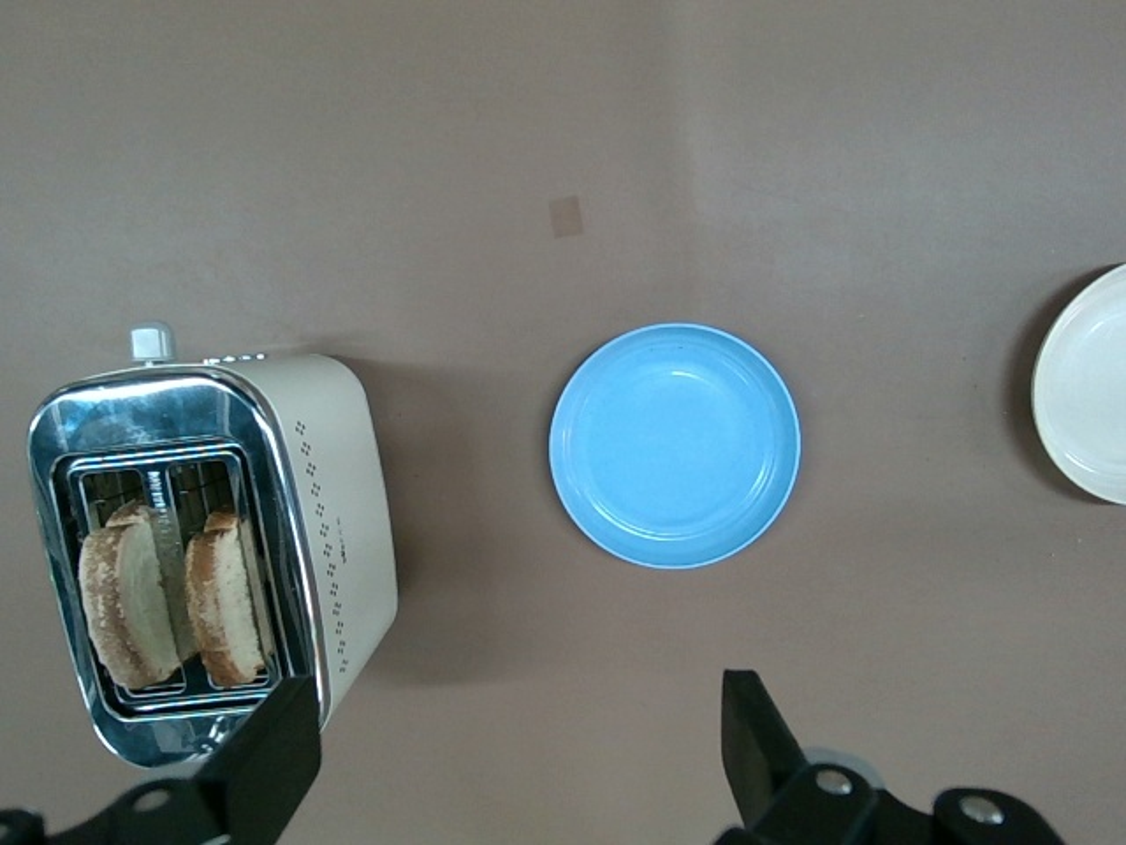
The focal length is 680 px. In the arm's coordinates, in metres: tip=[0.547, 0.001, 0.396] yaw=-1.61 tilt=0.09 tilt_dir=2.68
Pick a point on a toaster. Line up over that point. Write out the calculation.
Toaster: at (264, 439)
Going straight down, the gripper lands at: (573, 426)
Offset right in the picture ≈ -0.171 m
Offset up in the picture ≈ 0.022 m
Picture right, in the arm's axes = (cos(yaw), sin(yaw)) = (cos(-1.61), sin(-1.61)) = (-0.039, -0.999)
Picture up, in the arm's axes = (-sin(yaw), cos(yaw)) = (0.999, -0.039)
Move = offset right · picture right + offset up · picture up = -0.171 · (-0.039, -0.999) + 0.022 · (0.999, -0.039) = (0.029, 0.170) m
New position = tip + move = (0.547, 0.001) + (0.029, 0.170) = (0.576, 0.171) m
Length of the move = √(0.029² + 0.170²) = 0.172 m
Lined up already (within 0.02 m)? 0.172 ≥ 0.02, so no
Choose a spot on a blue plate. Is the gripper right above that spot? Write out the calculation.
Blue plate: at (674, 448)
Going straight down, the gripper lands at: (573, 426)
Offset right in the picture ≈ 0.082 m
Offset up in the picture ≈ -0.020 m
Picture right, in the arm's axes = (cos(yaw), sin(yaw)) = (cos(-1.61), sin(-1.61)) = (-0.039, -0.999)
Picture up, in the arm's axes = (-sin(yaw), cos(yaw)) = (0.999, -0.039)
Move = offset right · picture right + offset up · picture up = 0.082 · (-0.039, -0.999) + (-0.020) · (0.999, -0.039) = (-0.023, -0.081) m
New position = tip + move = (0.547, 0.001) + (-0.023, -0.081) = (0.524, -0.080) m
Length of the move = √((-0.023)² + (-0.081)²) = 0.084 m
Lined up (within 0.02 m)? 0.084 ≥ 0.02, so no
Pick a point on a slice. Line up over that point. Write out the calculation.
Slice: at (220, 608)
Going straight down, the gripper lands at: (573, 426)
Offset right in the picture ≈ -0.189 m
Offset up in the picture ≈ -0.066 m
Picture right, in the arm's axes = (cos(yaw), sin(yaw)) = (cos(-1.61), sin(-1.61)) = (-0.039, -0.999)
Picture up, in the arm's axes = (-sin(yaw), cos(yaw)) = (0.999, -0.039)
Move = offset right · picture right + offset up · picture up = -0.189 · (-0.039, -0.999) + (-0.066) · (0.999, -0.039) = (-0.059, 0.191) m
New position = tip + move = (0.547, 0.001) + (-0.059, 0.191) = (0.488, 0.192) m
Length of the move = √((-0.059)² + 0.191²) = 0.200 m
Lined up already (within 0.02 m)? 0.200 ≥ 0.02, so no
